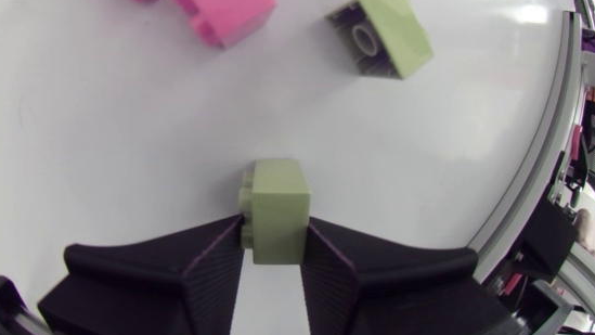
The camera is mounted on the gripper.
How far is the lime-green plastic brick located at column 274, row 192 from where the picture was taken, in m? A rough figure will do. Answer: 0.08 m.
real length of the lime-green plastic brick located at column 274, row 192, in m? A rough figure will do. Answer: 0.04 m.
